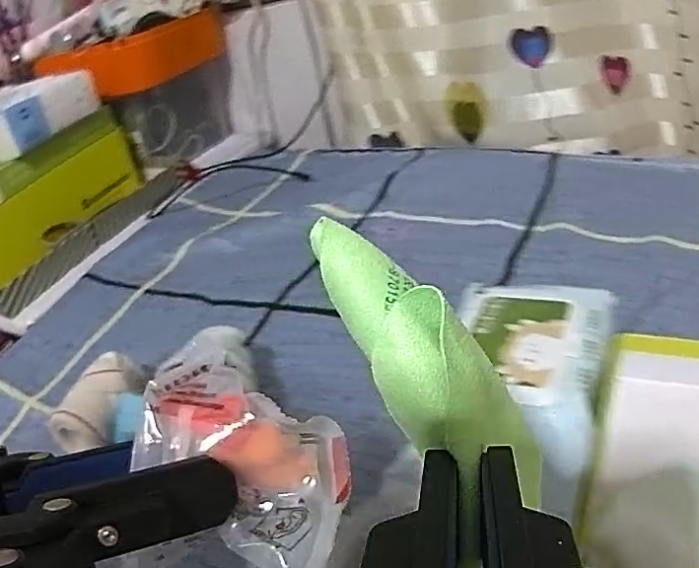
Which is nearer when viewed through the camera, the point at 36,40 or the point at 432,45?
the point at 432,45

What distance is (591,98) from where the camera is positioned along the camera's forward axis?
617 mm

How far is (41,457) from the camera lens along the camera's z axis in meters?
0.160

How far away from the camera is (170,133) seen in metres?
0.857

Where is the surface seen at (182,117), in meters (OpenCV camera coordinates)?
(-0.257, -0.248, 0.871)

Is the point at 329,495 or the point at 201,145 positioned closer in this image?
the point at 329,495

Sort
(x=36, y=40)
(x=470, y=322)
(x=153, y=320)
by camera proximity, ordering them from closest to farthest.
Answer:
(x=470, y=322) < (x=153, y=320) < (x=36, y=40)

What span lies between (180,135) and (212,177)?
6.07 inches

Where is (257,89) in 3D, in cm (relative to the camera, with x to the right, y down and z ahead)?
(-15.0, -30.2, 91.1)

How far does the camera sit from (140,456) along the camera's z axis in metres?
0.163

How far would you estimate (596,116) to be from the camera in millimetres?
624

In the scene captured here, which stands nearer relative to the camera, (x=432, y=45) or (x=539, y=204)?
(x=539, y=204)

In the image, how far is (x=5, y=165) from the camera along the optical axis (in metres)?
0.639

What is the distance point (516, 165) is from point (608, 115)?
134 millimetres

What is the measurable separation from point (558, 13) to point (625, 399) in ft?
1.458

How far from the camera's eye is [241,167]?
0.782m

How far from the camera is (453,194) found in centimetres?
58.5

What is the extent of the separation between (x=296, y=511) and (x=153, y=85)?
2.462 feet

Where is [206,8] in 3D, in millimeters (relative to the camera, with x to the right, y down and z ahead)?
(-223, -400, 812)

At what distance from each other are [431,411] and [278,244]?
46.9cm

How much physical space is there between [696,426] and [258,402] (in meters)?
0.256

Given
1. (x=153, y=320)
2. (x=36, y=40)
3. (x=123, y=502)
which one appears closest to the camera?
(x=123, y=502)

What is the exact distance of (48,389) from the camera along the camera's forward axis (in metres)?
0.467
